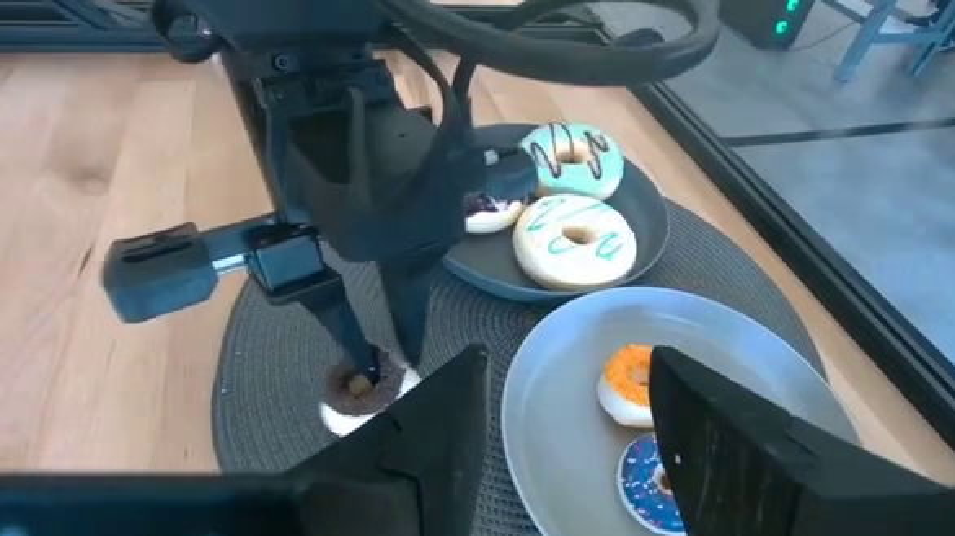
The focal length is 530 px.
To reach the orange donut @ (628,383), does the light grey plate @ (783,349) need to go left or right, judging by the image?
left
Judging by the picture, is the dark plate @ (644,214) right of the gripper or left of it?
right
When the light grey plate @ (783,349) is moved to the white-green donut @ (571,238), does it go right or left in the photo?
left
